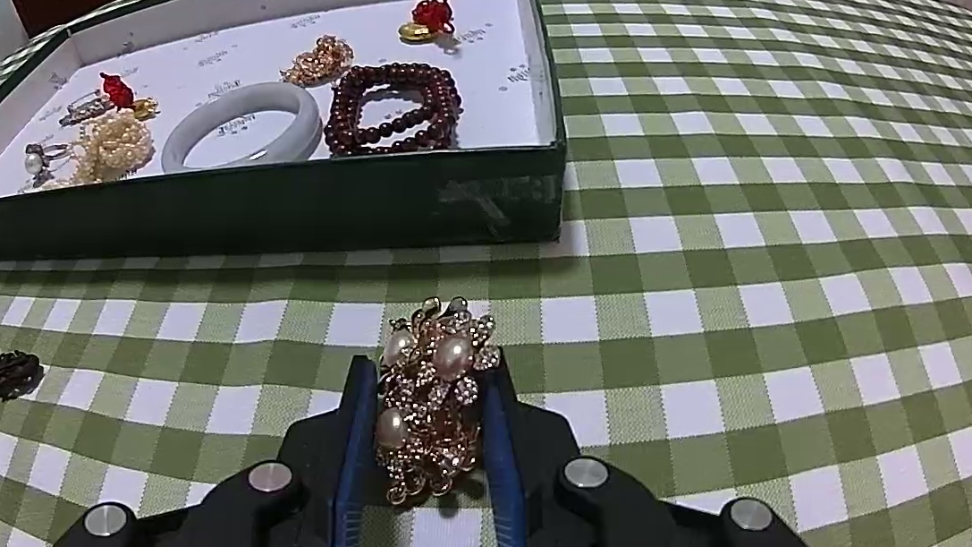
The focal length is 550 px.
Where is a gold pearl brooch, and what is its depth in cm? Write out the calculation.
Pixel: (432, 356)
Endpoints: (430, 492), (444, 307)
Size in pixels = sqrt((444 - 430)^2 + (492 - 307)^2) = 186 px
Real size: about 4.1 cm
Depth = focal length * real size / size in pixels = 550 * 4.1 / 186 = 12.1 cm
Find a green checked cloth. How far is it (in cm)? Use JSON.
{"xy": [849, 275], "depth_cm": 13.0}
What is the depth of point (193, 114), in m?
0.228
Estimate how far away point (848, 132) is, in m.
0.175
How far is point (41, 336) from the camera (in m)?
0.161
